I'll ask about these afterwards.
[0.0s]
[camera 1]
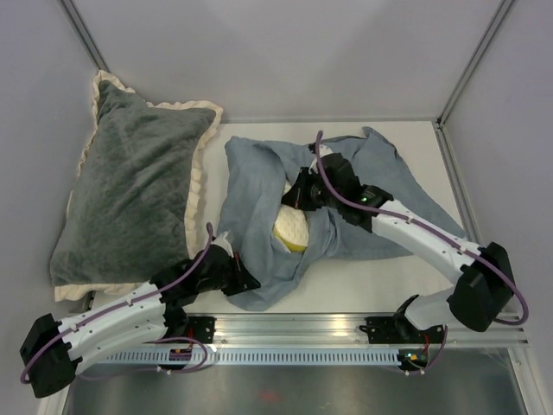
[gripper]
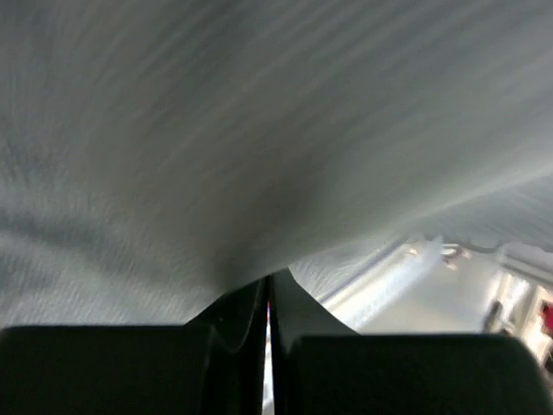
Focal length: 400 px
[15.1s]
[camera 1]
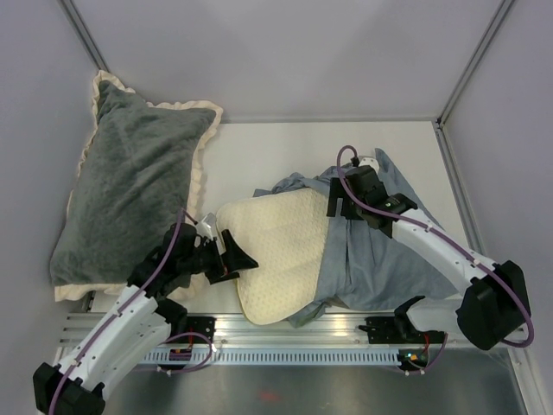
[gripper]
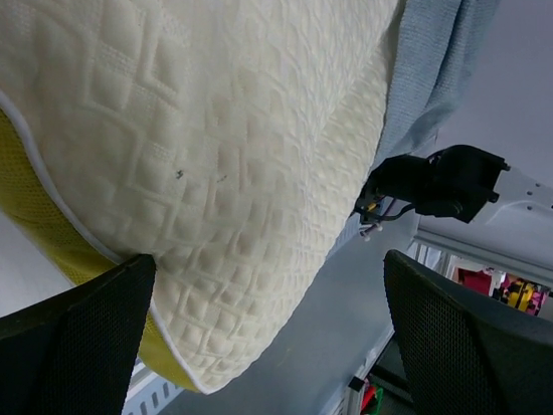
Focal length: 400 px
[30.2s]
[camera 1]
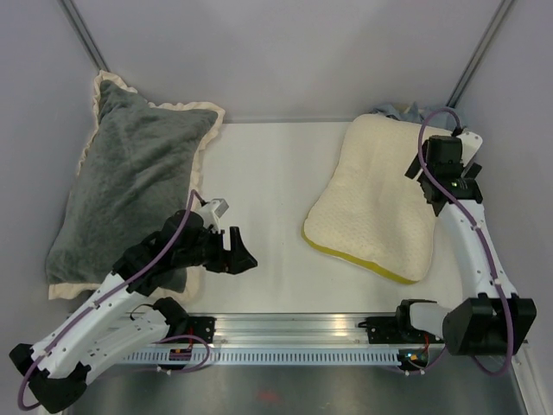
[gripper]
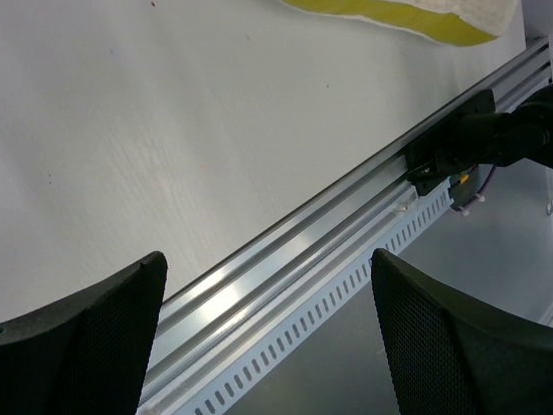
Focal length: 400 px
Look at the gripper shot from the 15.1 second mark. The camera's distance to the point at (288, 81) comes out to 16.7 cm.
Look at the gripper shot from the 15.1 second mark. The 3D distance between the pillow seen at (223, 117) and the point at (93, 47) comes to 4.9 cm.
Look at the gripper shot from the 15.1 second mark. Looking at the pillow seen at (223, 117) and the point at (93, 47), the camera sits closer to the point at (93, 47).
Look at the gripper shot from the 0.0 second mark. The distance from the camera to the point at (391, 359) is 3.2 cm.
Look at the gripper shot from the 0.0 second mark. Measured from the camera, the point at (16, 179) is 12.8 cm away.
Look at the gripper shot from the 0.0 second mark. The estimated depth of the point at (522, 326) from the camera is 124.8 cm.
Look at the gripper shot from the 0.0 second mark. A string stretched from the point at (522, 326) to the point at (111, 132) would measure 144.6 cm.
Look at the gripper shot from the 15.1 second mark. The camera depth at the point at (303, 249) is 21.1 cm.
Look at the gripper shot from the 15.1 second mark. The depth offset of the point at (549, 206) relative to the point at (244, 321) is 25.5 cm.
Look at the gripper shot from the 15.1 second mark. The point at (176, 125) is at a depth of 12.3 cm.
